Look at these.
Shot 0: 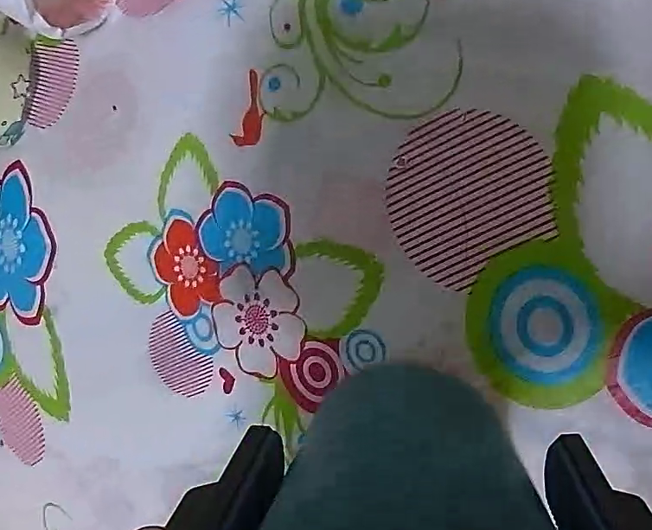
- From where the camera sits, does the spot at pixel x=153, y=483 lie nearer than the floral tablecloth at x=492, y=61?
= No.
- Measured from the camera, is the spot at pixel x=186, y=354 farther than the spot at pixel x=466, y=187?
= Yes.
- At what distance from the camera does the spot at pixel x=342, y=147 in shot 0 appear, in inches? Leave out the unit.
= 7.4
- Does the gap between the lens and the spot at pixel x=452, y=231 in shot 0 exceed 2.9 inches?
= Yes.
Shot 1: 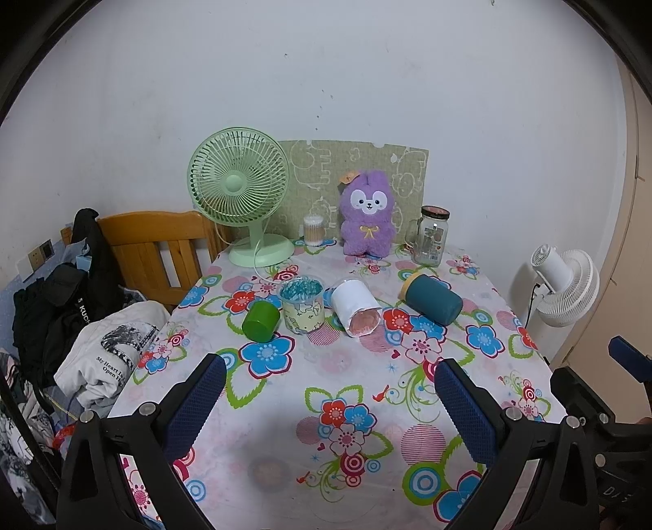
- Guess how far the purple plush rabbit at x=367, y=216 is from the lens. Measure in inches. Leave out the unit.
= 23.2
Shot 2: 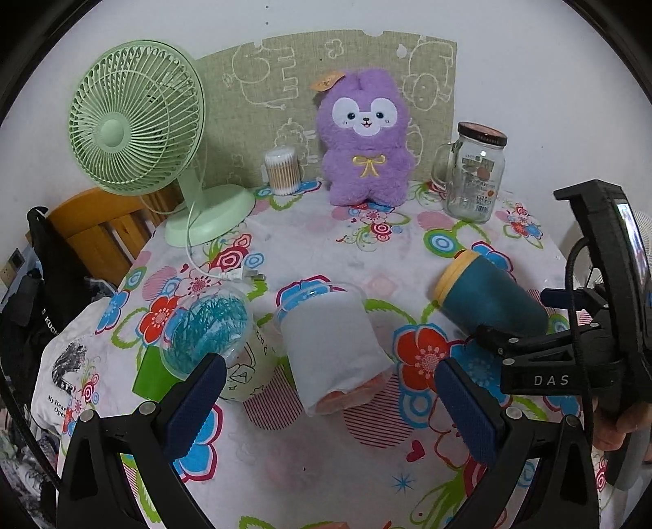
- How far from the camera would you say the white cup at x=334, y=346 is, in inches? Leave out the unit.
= 5.9
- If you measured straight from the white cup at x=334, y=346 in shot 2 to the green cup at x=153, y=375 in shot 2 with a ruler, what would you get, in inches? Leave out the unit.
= 5.9
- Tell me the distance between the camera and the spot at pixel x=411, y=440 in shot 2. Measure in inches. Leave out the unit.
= 6.1
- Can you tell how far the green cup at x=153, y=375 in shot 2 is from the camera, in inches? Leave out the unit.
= 6.2
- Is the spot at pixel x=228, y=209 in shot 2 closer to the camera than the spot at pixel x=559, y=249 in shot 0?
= No.
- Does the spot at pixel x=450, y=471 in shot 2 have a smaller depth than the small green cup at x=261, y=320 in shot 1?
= Yes.
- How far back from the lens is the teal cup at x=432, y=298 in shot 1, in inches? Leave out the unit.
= 16.4
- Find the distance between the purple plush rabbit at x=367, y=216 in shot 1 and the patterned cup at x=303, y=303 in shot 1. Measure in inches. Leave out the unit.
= 12.8
